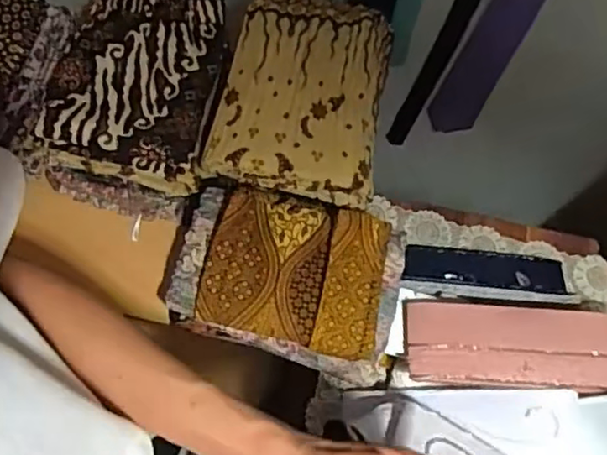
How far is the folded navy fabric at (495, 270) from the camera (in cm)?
90.0
